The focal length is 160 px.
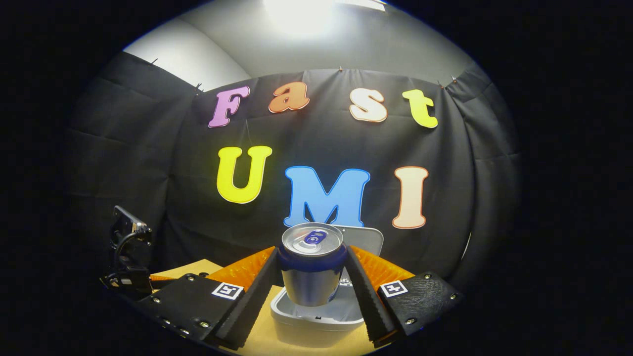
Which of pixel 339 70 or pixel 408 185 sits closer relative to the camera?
pixel 408 185

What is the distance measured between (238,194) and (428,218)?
2.801ft

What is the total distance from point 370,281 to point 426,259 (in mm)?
728

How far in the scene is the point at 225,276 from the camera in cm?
7.8

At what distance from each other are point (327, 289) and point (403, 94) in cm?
92.2

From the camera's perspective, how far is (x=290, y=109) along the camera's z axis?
68.1cm

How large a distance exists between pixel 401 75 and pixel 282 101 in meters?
0.729

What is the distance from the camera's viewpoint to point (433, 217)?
0.533 m

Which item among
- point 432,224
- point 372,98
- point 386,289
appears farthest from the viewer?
point 372,98

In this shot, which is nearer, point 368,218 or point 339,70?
point 368,218

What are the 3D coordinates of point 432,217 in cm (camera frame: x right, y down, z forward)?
(51.8, 17.7, 53.5)

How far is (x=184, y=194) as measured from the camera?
657mm

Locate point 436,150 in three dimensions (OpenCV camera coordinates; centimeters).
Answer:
(57.1, -16.8, 56.0)

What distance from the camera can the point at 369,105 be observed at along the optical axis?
0.632 meters

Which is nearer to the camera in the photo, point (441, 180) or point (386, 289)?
point (386, 289)

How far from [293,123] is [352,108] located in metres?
0.286

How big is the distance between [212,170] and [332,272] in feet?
2.599

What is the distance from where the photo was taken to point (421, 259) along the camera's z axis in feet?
1.695

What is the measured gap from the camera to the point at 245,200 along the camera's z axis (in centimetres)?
64.7

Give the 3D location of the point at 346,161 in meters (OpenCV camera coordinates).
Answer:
(0.131, -0.092, 0.619)

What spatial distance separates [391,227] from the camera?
1.859ft

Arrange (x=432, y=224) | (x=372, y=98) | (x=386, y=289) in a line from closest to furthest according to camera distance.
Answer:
1. (x=386, y=289)
2. (x=432, y=224)
3. (x=372, y=98)

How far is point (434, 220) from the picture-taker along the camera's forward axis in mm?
530
